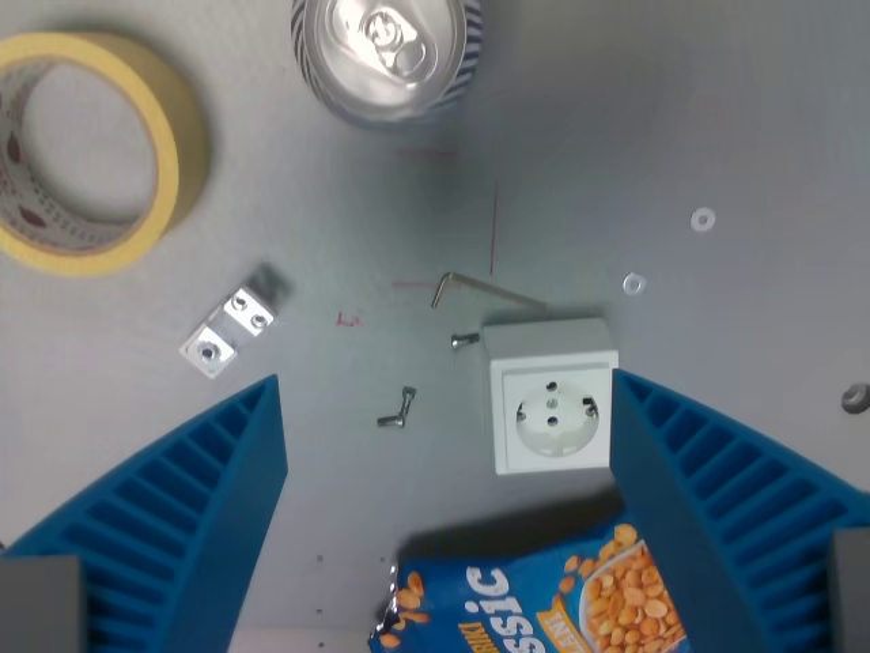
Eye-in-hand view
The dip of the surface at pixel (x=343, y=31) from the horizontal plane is 7 deg.
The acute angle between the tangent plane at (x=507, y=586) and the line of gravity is 86 deg.
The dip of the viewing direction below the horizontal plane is 70 deg.
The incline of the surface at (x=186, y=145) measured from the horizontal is 88 deg.
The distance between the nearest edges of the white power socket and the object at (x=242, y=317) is 10.4 cm.
